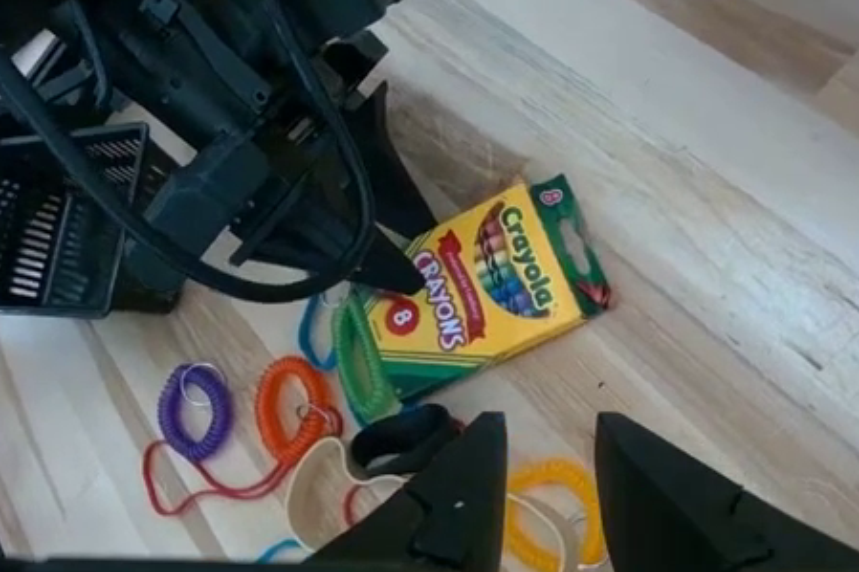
- Forward gap along the tool axis between gripper tips and the yellow-and-green crayon box @ (515, 289)? Report lengths in centimeters. Answer in a sentence.
- Along where the gripper points, the separation between its tips and the yellow-and-green crayon box @ (515, 289) is 17.4 centimetres.
